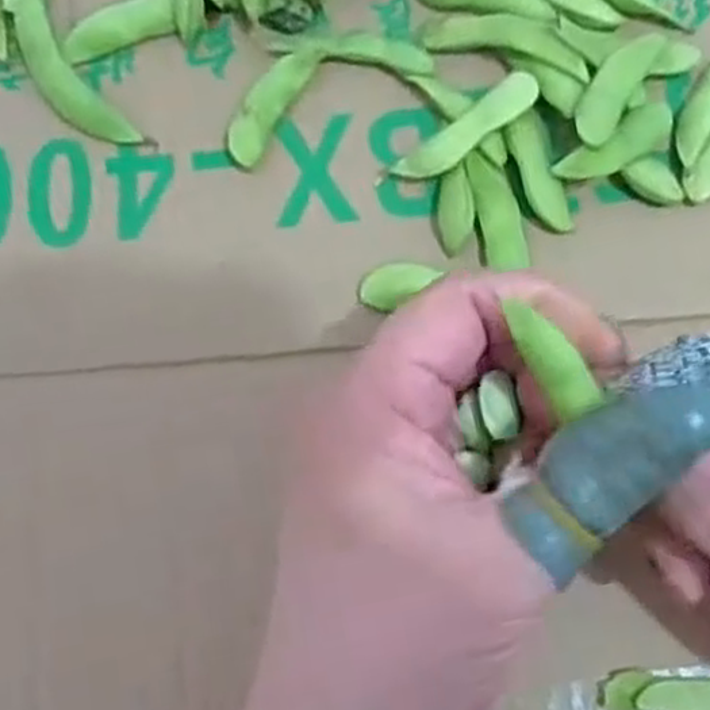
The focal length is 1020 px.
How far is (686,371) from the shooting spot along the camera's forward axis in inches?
9.03

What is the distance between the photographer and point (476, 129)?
0.301m

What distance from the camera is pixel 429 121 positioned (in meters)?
0.317

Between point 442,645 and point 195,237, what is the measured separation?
0.156 m

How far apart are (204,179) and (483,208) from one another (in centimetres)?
8.6

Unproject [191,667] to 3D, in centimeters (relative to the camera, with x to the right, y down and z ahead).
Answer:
(-4.4, 8.4, 28.2)

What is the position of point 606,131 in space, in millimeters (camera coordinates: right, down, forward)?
(74, -66, 295)

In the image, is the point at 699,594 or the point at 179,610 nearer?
the point at 699,594

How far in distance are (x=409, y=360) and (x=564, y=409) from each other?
0.036 meters

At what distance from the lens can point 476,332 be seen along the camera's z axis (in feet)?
0.774

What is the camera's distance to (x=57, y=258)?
0.313m

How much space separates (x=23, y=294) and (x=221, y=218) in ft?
0.201

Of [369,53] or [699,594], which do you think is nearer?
[699,594]

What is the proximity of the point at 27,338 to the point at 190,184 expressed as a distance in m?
0.066

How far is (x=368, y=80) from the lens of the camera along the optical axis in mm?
322

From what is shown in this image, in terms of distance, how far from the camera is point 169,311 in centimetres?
30.8

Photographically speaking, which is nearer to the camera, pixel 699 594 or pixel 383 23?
pixel 699 594

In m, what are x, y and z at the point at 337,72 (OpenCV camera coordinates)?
(-0.005, -0.089, 0.321)

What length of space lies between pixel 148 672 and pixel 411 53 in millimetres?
197

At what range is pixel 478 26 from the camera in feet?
1.037

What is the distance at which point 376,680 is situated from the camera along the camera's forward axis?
21.1 cm

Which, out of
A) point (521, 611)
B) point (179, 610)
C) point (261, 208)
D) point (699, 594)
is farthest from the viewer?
point (261, 208)

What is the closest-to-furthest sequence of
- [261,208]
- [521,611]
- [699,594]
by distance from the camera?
[521,611] < [699,594] < [261,208]
